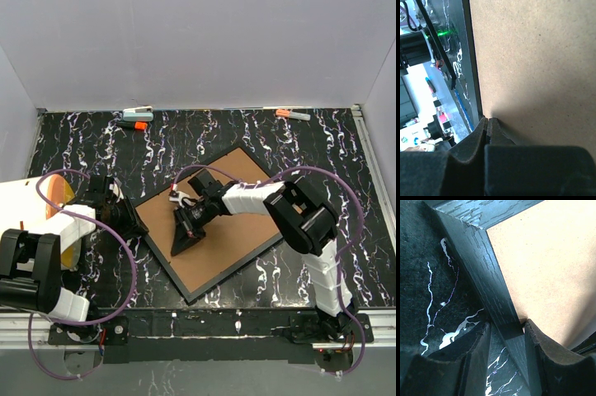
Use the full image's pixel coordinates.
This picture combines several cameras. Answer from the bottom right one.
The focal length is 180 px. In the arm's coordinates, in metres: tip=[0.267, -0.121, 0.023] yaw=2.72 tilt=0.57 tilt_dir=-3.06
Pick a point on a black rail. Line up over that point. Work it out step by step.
Black rail: at (479, 261)
Spot straight below the gripper: (507, 320)
Error right in the image ≈ -0.020 m
Error up in the image ≈ 0.058 m
Image right, in the arm's axes = (cos(yaw), sin(yaw)) = (cos(2.72), sin(2.72)) = (-0.912, 0.409)
Image up, in the arm's axes = (-sin(yaw), cos(yaw)) = (-0.409, -0.912)
Move = error right × image right + error up × image up = -0.020 × (-0.912, 0.409) + 0.058 × (-0.409, -0.912) = (-0.005, -0.061) m
New position = tip + move = (0.267, -0.121) + (-0.005, -0.061) = (0.262, -0.182) m
Distance to move = √((-0.005)² + (-0.061)²) = 0.061 m
Already lined up (within 0.02 m)? 0.061 ≥ 0.02, so no
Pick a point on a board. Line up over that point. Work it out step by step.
Board: at (568, 253)
Spot straight below the gripper: (507, 320)
Error right in the image ≈ 0.049 m
Error up in the image ≈ 0.053 m
Image right, in the arm's axes = (cos(yaw), sin(yaw)) = (cos(2.72), sin(2.72)) = (-0.912, 0.409)
Image up, in the arm's axes = (-sin(yaw), cos(yaw)) = (-0.409, -0.912)
Move = error right × image right + error up × image up = 0.049 × (-0.912, 0.409) + 0.053 × (-0.409, -0.912) = (-0.066, -0.028) m
New position = tip + move = (0.267, -0.121) + (-0.066, -0.028) = (0.201, -0.149) m
Distance to move = √((-0.066)² + (-0.028)²) = 0.072 m
Already lined up (within 0.02 m)? 0.072 ≥ 0.02, so no
